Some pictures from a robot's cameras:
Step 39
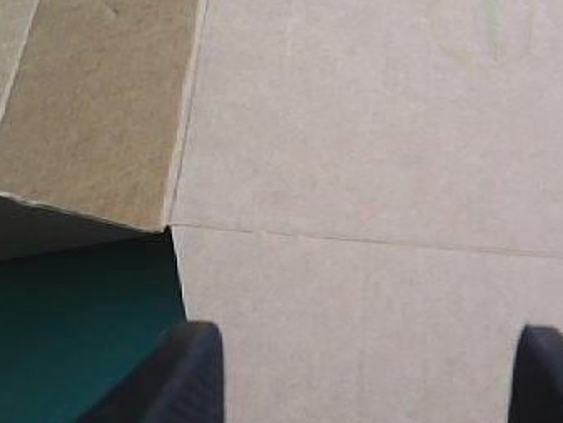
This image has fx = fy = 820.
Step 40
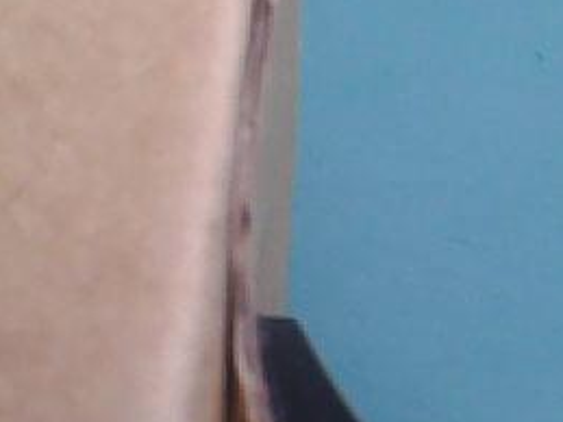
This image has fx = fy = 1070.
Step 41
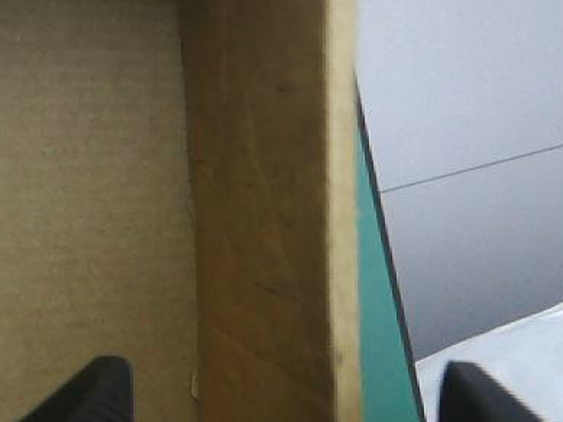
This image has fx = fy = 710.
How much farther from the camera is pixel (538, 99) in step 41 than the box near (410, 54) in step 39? 5.5 cm
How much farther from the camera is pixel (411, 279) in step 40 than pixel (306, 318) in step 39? 4.4 cm
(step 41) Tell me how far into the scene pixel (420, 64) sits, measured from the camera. Approx. 37.7 cm
